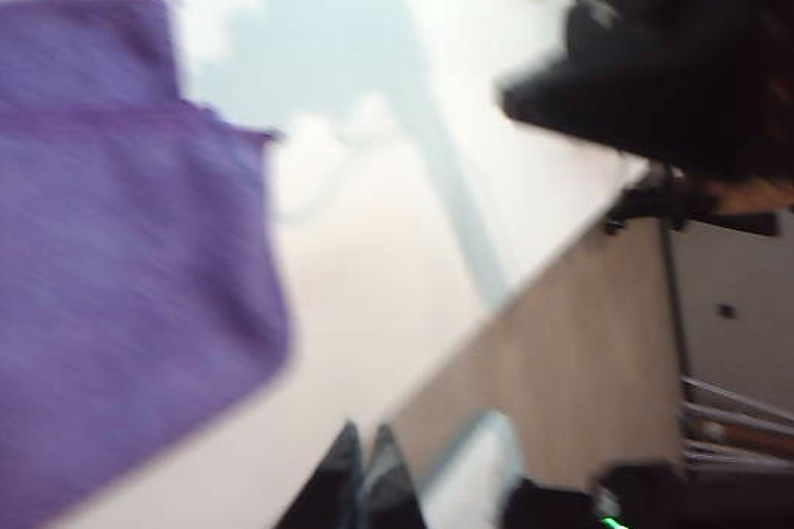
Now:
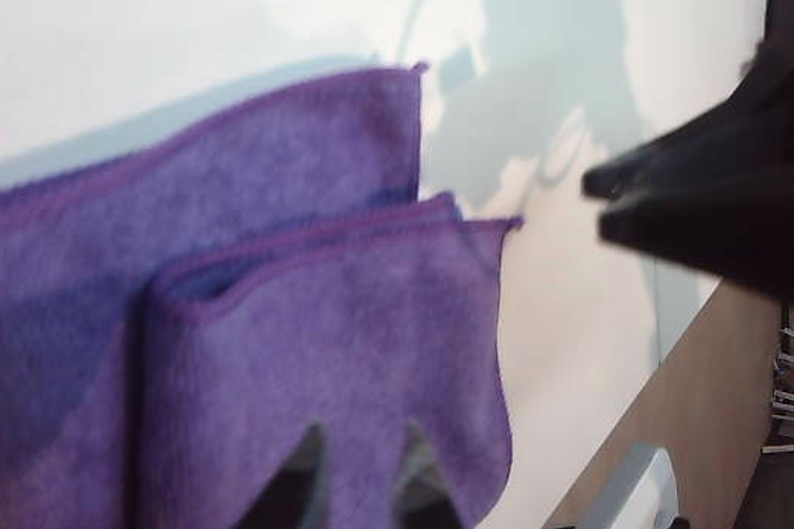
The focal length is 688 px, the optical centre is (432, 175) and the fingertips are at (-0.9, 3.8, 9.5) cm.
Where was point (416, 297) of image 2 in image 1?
[179, 177]
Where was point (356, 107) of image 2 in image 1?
[116, 26]
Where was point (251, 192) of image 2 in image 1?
[18, 72]
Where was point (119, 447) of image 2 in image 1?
out of view
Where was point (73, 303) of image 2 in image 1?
out of view
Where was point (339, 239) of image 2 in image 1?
[103, 121]
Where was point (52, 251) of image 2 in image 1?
out of view
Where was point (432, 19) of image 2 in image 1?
out of view
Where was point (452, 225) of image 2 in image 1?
[208, 124]
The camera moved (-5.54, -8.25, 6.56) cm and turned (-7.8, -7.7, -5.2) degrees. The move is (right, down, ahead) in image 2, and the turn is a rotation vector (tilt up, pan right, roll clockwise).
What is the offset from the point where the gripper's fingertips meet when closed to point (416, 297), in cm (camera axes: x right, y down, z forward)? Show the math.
Same point in image 1: (179, 177)
Lens distortion: small
Without the rotation = (179, 177) rotated by (7.8, 7.7, 5.2) degrees = (282, 66)
Parallax in y = 66 − 297 = -231 px
Pixels from centre = 66 − 175 = -109 px
Depth = (focal length × move down − pixels from centre × move ahead) ÷ parallax = (688 × (-8.25) − (-109) × 6.56) ÷ (-231) = (-5676 − (-715.04)) ÷ (-231) = -4960.96 ÷ (-231) = 21.5 cm
Right of the camera = (x − centre x) × depth ÷ focal length = (416 − 432) × 21.5 ÷ 688 = -0.5 cm
Down from the camera = (y − centre y) × depth ÷ focal length = (297 − 175) × 21.5 ÷ 688 = 3.8 cm
Offset = (right, down, depth) − fingertips = (-0.5, 3.8, 21.5) − (-0.9, 3.8, 9.5) = (0.4, 0.0, 12.0) cm
Is that point where the fingertips would close? no
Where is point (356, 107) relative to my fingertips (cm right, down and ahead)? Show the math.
Same point in image 1: (116, 26)
Lens distortion: small
Without the rotation = (116, 26) rotated by (7.8, 7.7, 5.2) degrees = (230, -90)
Parallax in y = -90 − 107 = -197 px
Pixels from centre = -90 − 175 = -265 px
Depth = (focal length × move down − pixels from centre × move ahead) ÷ parallax = (688 × (-8.25) − (-265) × 6.56) ÷ (-197) = (-5676 − (-1738.4)) ÷ (-197) = -3937.6 ÷ (-197) = 20.0 cm
Right of the camera = (x − centre x) × depth ÷ focal length = (356 − 432) × 20.0 ÷ 688 = -2.2 cm
Down from the camera = (y − centre y) × depth ÷ focal length = (107 − 175) × 20.0 ÷ 688 = -2.0 cm
Offset = (right, down, depth) − fingertips = (-2.2, -2.0, 20.0) − (-0.9, 3.8, 9.5) = (-1.3, -5.8, 10.5) cm
Is that point where the fingertips would close? no
